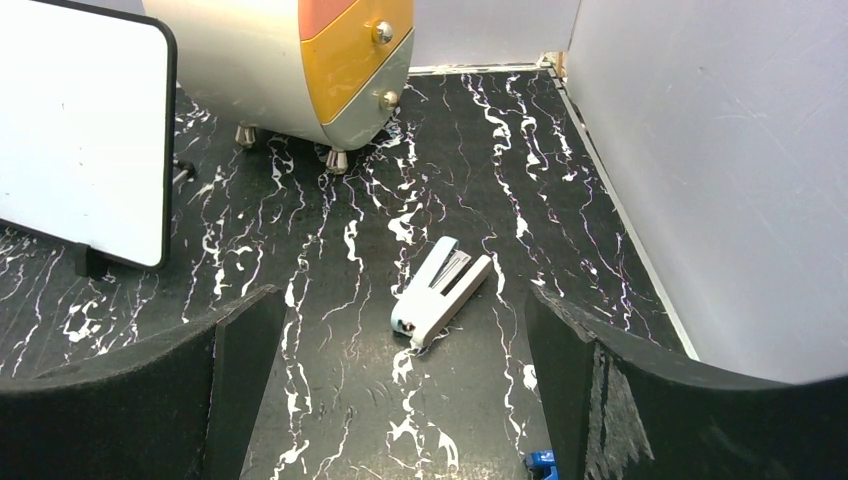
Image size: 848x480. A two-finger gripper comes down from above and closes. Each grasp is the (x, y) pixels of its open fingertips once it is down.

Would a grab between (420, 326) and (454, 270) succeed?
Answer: No

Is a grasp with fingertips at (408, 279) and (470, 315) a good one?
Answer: Yes

